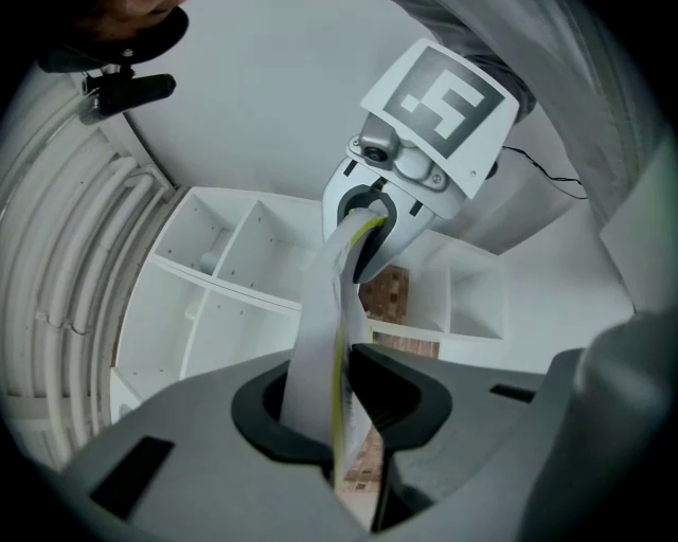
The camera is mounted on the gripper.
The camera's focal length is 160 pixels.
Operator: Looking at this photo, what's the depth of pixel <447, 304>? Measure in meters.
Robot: 0.371 m.
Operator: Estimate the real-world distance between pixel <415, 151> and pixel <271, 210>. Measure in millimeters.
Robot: 442 mm.
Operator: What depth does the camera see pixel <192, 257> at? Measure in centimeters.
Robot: 45.5 cm.
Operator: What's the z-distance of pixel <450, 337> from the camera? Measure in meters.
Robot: 0.329 m.
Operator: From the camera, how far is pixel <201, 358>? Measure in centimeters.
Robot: 26.2 cm.
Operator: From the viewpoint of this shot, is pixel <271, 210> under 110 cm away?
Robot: Yes.
